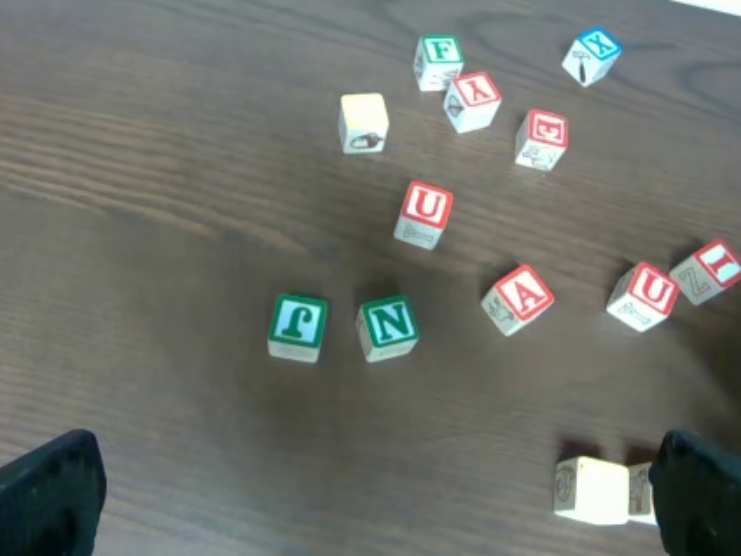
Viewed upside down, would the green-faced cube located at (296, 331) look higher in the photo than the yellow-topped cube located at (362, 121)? yes
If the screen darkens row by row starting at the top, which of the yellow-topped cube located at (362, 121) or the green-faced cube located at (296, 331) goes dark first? the yellow-topped cube
